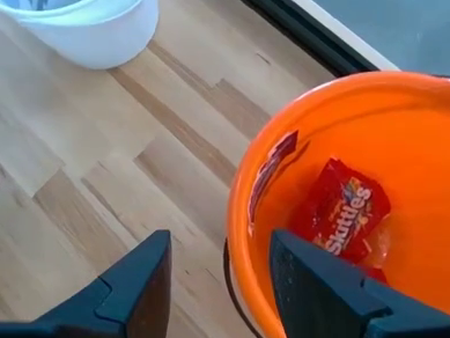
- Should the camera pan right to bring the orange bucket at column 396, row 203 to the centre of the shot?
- yes
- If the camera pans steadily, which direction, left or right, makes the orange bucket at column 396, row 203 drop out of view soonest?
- left
